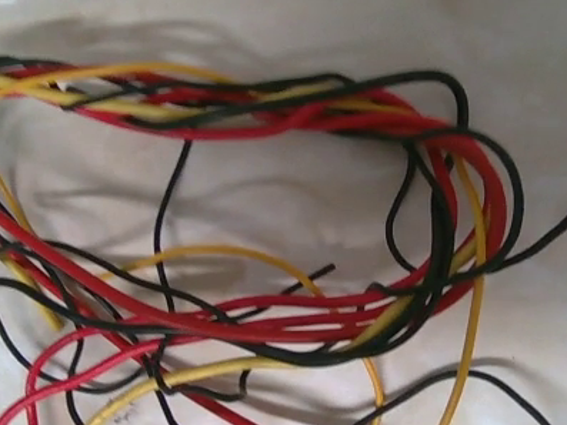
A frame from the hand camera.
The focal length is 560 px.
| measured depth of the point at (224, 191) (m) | 0.155 |
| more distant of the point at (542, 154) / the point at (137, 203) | point at (137, 203) |
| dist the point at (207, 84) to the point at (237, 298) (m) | 0.055 |
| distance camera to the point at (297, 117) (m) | 0.139 |
